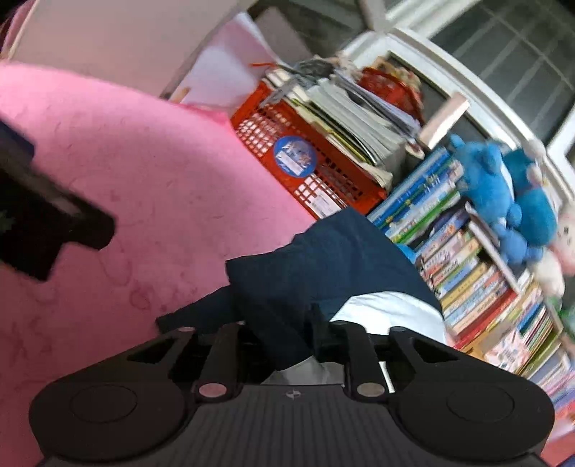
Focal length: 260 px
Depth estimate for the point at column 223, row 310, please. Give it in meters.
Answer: About 0.13 meters.
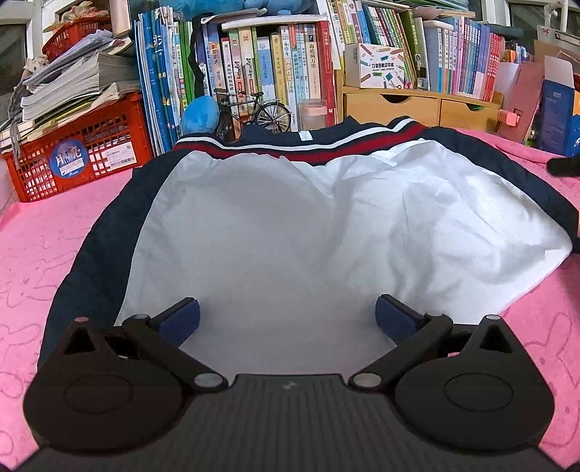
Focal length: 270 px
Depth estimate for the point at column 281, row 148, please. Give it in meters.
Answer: About 0.29 meters.
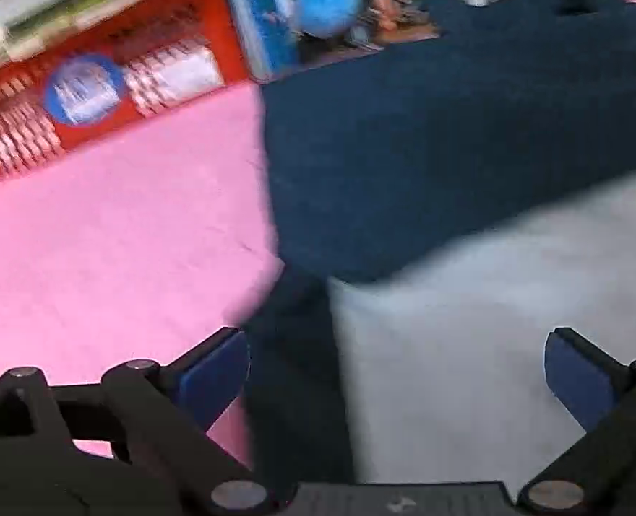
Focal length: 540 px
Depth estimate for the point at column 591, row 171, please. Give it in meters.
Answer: About 0.22 meters.
